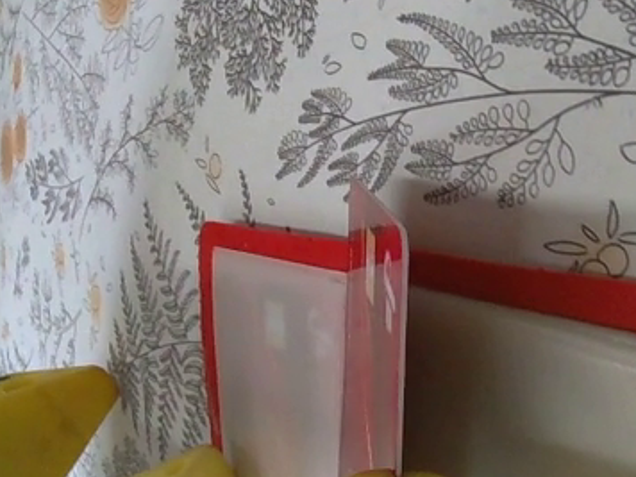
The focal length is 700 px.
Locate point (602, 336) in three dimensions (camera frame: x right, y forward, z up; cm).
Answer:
(3.9, 9.3, -1.4)

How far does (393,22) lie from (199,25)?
9.3cm

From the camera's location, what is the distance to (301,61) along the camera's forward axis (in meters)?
0.16

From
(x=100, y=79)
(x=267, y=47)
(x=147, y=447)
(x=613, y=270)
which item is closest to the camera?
(x=613, y=270)

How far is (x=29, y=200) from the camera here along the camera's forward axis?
1.311ft

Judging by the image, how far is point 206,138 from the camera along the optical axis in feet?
0.68

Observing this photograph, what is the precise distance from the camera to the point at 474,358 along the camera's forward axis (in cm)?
11.3

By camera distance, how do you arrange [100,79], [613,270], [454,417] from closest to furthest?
[613,270]
[454,417]
[100,79]

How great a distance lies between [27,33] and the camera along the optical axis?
1.307ft

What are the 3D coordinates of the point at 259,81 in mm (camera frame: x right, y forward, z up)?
(-14, 181, 40)

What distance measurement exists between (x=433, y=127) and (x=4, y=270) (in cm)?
40.8

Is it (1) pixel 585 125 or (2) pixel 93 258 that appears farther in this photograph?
(2) pixel 93 258

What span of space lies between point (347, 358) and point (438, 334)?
0.096 ft

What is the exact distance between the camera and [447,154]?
0.12 metres

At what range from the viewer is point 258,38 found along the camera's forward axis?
0.595 ft

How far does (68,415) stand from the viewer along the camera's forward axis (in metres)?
0.26

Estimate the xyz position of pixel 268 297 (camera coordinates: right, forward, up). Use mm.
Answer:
(-11, 169, -14)

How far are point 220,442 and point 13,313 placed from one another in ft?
0.97

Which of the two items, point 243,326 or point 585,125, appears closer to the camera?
point 585,125

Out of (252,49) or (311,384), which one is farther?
(252,49)

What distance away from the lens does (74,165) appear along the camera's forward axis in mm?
323

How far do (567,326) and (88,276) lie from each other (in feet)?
0.82

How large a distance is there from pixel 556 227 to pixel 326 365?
0.216 feet
